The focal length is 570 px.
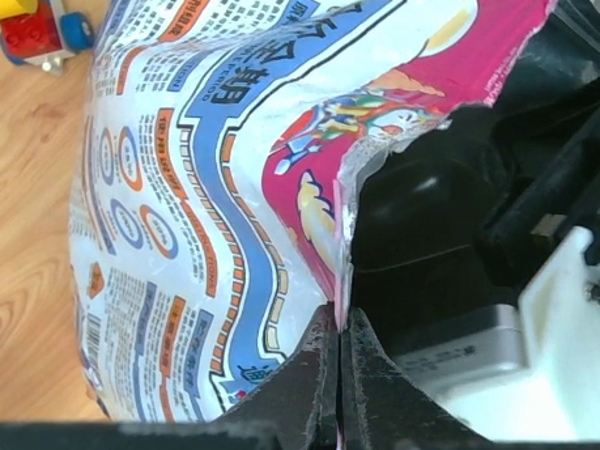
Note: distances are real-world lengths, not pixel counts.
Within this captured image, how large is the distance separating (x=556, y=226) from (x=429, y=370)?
0.180 ft

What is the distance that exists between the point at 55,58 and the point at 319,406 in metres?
0.434

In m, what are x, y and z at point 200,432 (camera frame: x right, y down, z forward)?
(-0.006, 0.013, 0.034)

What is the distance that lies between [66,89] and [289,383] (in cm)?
43.3

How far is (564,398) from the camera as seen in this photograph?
0.426 ft

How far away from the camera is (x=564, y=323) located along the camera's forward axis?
136 millimetres

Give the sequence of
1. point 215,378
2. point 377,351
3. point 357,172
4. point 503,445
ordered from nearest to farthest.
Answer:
point 503,445 → point 377,351 → point 357,172 → point 215,378

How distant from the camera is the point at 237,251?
17.3cm

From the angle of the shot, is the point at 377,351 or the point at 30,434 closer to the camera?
the point at 30,434

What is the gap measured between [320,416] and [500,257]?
107 mm

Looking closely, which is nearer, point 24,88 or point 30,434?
point 30,434

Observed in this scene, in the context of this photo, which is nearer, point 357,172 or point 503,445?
point 503,445

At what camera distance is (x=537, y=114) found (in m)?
0.230

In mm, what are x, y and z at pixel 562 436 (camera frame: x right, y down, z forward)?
(65, 52, 132)

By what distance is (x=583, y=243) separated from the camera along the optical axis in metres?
0.148

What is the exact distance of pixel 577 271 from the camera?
14.5 cm

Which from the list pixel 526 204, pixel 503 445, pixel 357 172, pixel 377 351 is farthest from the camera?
pixel 526 204

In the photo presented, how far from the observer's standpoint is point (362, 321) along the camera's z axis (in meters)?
0.127

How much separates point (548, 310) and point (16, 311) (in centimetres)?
45.5

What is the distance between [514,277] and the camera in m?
0.169

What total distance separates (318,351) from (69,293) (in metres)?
0.413

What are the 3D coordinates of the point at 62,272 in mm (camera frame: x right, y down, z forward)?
(-191, 39, 472)

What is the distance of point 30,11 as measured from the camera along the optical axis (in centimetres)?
39.9
